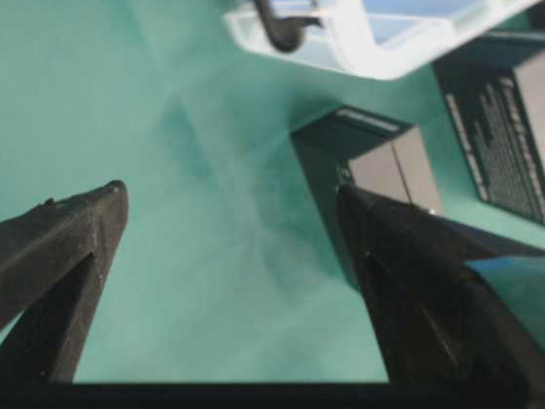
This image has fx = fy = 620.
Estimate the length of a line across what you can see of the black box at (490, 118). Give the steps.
True size ≈ 14.0 cm
Opposite edges: (490, 33), (490, 202)
Size in pixels = 202 - 33 = 169 px
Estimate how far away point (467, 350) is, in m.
0.091
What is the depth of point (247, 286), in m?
0.470
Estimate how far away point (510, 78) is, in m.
0.412
